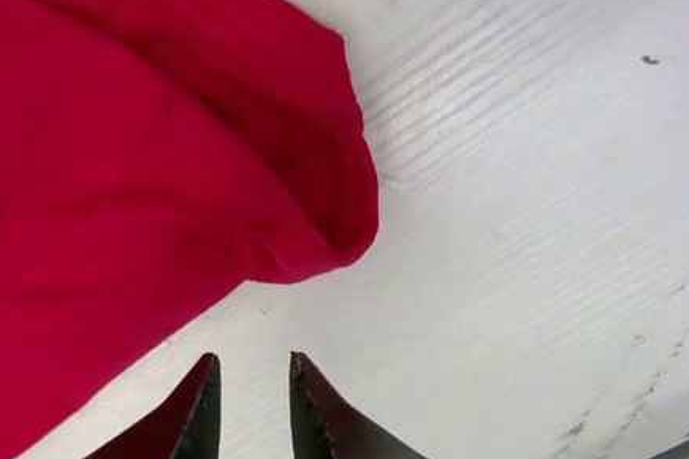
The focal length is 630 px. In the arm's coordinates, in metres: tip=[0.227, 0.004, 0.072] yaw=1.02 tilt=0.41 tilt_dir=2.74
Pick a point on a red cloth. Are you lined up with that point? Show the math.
Red cloth: pixel (37, 127)
Going straight down, the gripper lands at: (271, 250)
Offset right in the image: about -0.075 m
Offset up in the image: about 0.037 m
Image right, in the arm's axes = (cos(yaw), sin(yaw)) = (cos(1.02), sin(1.02)) = (0.523, 0.852)
Image up, in the arm's axes = (-sin(yaw), cos(yaw)) = (-0.852, 0.523)
Move = offset right * image right + offset up * image up = -0.075 * (0.523, 0.852) + 0.037 * (-0.852, 0.523) = (-0.071, -0.045) m
Target = tip + move = (0.227, 0.004) + (-0.071, -0.045) = (0.156, -0.041) m
Distance to move = sqrt((-0.071)^2 + (-0.045)^2) = 0.084 m
Lined up (within 0.02 m)? 0.084 >= 0.02, so no
